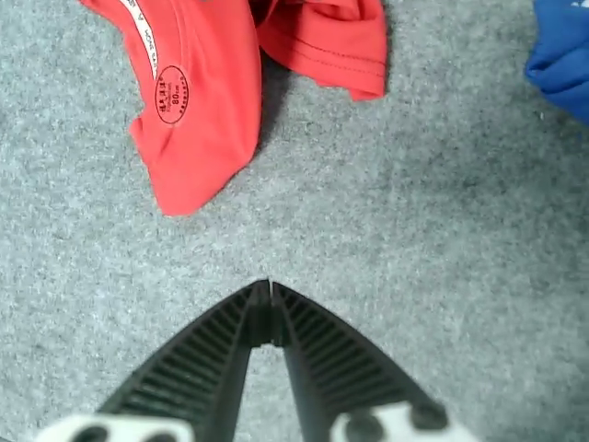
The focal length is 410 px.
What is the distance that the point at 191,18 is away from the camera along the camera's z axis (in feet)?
0.746

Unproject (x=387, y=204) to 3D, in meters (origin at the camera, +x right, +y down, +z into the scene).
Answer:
(0.054, -0.010, 0.237)

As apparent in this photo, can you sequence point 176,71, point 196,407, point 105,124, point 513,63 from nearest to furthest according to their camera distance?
point 196,407 < point 513,63 < point 176,71 < point 105,124

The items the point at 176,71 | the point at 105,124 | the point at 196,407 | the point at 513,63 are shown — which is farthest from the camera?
the point at 105,124

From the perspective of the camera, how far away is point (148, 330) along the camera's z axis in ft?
0.909

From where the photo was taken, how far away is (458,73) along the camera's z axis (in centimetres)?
22.5

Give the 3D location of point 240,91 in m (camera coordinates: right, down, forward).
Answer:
(-0.027, -0.068, 0.218)

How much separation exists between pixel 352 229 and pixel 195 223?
0.100 metres

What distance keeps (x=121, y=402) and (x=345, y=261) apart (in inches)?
6.89

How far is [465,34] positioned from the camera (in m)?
0.224

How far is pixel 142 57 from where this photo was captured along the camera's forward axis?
259mm

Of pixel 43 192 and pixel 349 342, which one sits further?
pixel 43 192

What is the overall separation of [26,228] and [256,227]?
0.172 metres

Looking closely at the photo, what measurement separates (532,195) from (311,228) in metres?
0.120

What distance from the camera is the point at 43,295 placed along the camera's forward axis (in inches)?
11.63

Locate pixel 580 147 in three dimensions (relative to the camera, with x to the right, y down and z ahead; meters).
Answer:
(0.148, -0.038, 0.214)

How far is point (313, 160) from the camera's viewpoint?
24.6cm

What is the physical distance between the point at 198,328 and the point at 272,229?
0.150 m

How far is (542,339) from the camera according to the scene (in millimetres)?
221

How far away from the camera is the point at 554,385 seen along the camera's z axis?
220mm

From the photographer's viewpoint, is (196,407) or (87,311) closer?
(196,407)

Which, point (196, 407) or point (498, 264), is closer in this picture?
point (196, 407)

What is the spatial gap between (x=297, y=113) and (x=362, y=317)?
0.126 meters
